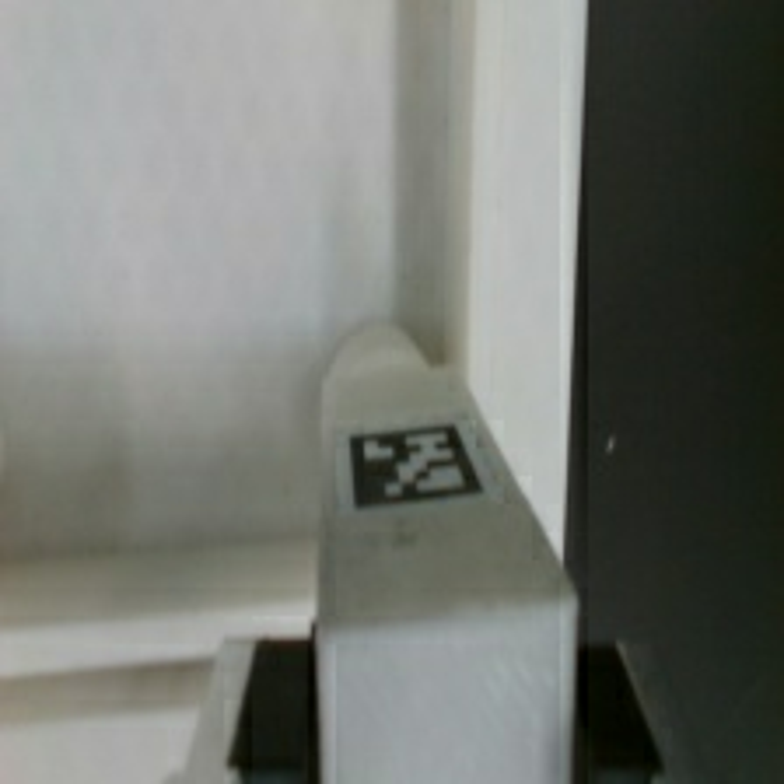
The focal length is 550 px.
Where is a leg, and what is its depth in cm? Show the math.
Location: (435, 526)
Opposite edges: (320, 554), (554, 554)
Apparent span = 554 − 320 = 234 px
True span ≈ 2.8 cm
Distance from the camera = focal length × true span ÷ apparent span = 550 × 2.8 ÷ 234 = 6.6 cm
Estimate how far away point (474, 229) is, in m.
0.13
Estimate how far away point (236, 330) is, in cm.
14.9
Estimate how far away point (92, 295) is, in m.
0.14
